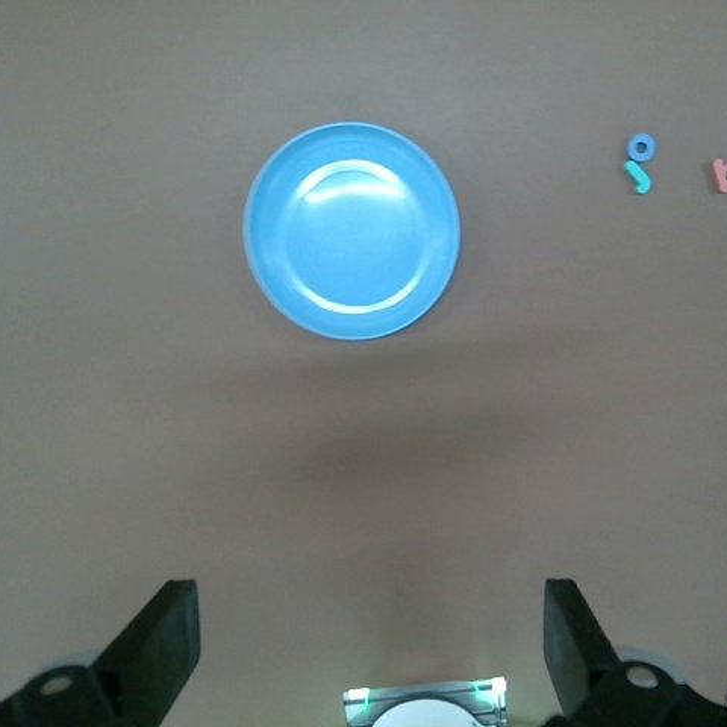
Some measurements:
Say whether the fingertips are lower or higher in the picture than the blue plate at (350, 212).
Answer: The fingertips are lower in the picture.
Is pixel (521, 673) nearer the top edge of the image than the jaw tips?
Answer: No.
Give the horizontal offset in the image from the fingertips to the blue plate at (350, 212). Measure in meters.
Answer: The lateral shift required before the jaws line up with the blue plate at (350, 212) is 0.047 meters left.
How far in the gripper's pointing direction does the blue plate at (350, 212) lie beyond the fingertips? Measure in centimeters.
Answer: Looking down the gripper's axis, the fingertips are behind the blue plate at (350, 212) by 40.8 centimeters.
